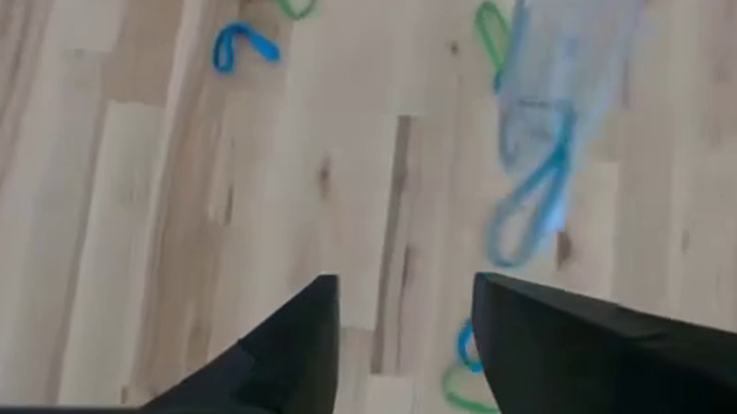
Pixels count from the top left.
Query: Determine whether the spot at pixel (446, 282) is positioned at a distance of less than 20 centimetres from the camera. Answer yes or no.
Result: no
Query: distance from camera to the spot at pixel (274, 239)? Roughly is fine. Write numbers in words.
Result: forty centimetres
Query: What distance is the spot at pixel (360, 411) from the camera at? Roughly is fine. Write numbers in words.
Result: thirty-nine centimetres
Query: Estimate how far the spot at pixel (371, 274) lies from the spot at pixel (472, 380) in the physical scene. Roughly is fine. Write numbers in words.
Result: eleven centimetres
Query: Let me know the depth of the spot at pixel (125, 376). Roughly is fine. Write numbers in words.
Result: thirty-eight centimetres
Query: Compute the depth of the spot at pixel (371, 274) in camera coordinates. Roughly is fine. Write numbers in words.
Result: forty centimetres
